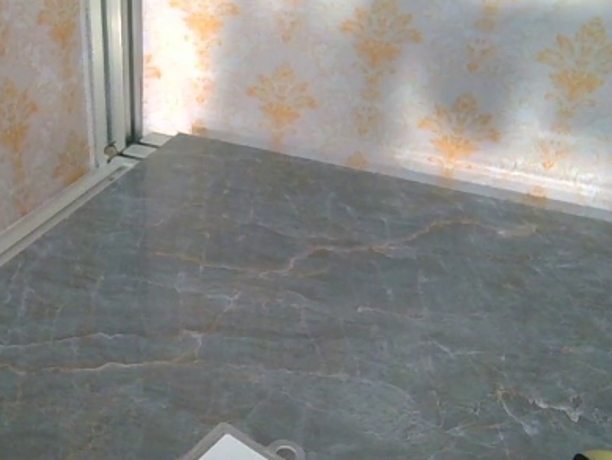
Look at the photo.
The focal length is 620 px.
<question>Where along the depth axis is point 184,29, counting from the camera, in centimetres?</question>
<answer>51.3 centimetres</answer>
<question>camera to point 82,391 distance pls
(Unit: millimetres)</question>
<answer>256 millimetres</answer>
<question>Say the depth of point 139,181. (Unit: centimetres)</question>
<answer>43.4 centimetres</answer>
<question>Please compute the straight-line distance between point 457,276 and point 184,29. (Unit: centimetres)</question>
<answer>30.5 centimetres</answer>
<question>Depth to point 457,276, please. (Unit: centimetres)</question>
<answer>37.4 centimetres</answer>
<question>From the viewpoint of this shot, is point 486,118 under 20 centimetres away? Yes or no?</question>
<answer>No</answer>
